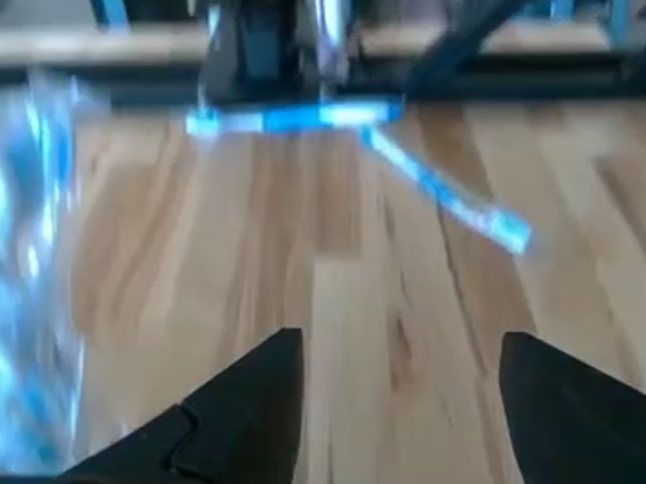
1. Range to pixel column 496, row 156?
47.6 cm
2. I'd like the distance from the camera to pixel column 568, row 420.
7.7 cm
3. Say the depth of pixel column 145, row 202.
45.3 cm
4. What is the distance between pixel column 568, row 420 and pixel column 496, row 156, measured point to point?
42.3 cm
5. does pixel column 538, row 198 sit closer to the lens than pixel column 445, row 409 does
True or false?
false
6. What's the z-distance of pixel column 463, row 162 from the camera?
47.1 cm
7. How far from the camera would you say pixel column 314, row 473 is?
28.2 cm
